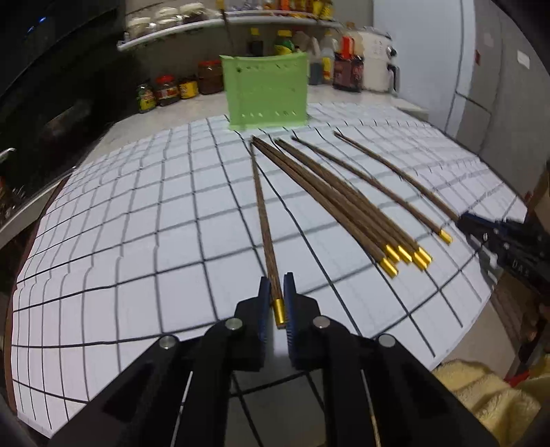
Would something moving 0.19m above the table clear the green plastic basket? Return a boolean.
True

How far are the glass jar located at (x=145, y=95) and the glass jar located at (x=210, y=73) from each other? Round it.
Around 0.25m

